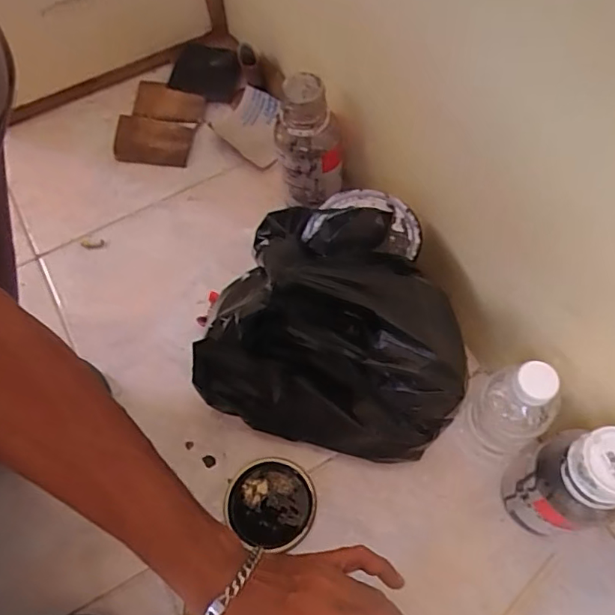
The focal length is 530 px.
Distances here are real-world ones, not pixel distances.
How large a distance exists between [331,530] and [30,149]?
2.156ft

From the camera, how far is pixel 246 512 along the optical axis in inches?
20.50

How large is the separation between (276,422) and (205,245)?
10.50 inches

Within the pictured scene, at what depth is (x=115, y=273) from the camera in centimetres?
66.2

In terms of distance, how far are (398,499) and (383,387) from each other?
0.454 ft

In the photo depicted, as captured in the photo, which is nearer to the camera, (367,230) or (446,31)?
(446,31)

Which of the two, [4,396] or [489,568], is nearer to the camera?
[4,396]

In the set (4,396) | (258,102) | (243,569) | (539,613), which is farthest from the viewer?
(258,102)

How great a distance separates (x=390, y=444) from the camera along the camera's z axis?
19.31 inches

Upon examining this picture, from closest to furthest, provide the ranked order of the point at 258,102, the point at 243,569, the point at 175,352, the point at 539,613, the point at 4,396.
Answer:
the point at 4,396, the point at 243,569, the point at 539,613, the point at 175,352, the point at 258,102

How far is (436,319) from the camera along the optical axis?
1.397ft

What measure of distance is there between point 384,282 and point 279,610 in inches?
9.62

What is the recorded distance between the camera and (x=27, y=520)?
52.1 cm

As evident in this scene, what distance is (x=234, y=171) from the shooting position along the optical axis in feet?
2.354

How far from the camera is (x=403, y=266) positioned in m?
0.440

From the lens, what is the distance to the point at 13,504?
0.529m

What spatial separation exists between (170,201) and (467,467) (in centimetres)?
49.4

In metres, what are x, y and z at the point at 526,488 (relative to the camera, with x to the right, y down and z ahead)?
(0.183, 0.151, 0.425)

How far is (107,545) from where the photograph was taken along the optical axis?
50.8cm

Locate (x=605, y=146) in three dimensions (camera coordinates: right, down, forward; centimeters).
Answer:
(24.6, -13.3, 42.9)

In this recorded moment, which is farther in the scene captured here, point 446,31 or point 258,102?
point 258,102

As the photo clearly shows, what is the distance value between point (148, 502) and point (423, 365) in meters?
0.220

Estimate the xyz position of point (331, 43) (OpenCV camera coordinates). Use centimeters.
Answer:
(2.8, -30.4, 62.0)
